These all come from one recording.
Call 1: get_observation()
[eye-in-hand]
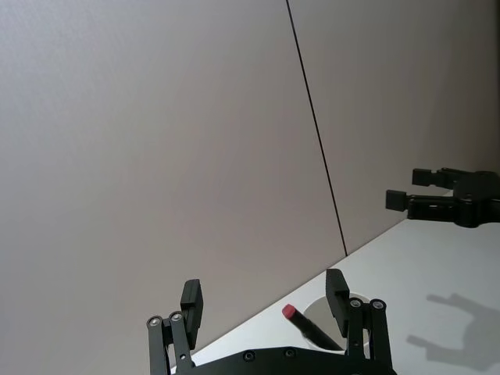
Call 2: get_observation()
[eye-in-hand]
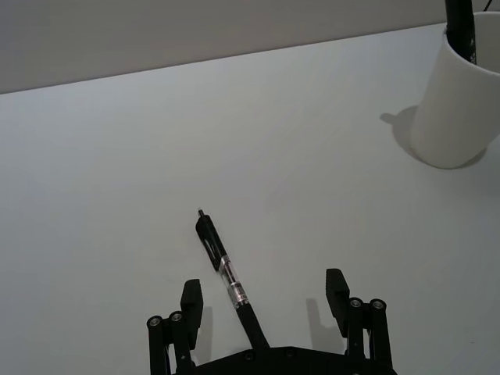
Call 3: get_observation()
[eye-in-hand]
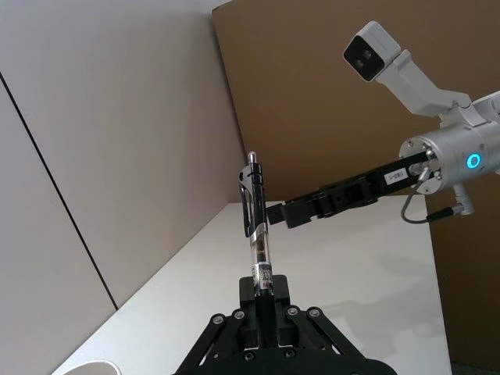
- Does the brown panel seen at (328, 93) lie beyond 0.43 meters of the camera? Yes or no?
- yes
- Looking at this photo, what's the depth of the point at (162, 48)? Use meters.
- roughly 0.679 meters
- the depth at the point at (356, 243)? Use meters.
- roughly 0.590 meters
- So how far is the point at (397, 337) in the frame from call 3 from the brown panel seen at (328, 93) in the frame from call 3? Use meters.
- roughly 0.574 meters
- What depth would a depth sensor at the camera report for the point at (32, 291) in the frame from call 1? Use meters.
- roughly 0.382 meters
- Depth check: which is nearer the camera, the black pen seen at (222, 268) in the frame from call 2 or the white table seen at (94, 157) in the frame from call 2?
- the black pen
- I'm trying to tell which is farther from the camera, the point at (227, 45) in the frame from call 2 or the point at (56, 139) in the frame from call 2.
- the point at (227, 45) in the frame from call 2
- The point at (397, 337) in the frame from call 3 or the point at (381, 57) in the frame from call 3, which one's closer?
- the point at (381, 57) in the frame from call 3
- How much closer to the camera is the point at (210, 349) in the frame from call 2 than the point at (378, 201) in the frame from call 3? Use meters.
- 0.528 meters
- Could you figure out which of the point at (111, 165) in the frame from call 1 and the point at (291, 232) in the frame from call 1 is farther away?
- the point at (291, 232) in the frame from call 1
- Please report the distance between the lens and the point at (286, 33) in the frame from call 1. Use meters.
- roughly 0.494 meters
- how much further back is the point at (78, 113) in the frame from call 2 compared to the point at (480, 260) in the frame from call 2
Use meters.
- roughly 0.103 meters
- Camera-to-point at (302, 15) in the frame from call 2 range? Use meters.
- roughly 0.396 meters
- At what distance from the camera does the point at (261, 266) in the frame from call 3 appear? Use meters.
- roughly 0.162 meters
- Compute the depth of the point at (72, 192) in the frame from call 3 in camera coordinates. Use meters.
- roughly 0.490 meters
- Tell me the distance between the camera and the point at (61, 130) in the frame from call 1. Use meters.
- roughly 0.374 meters
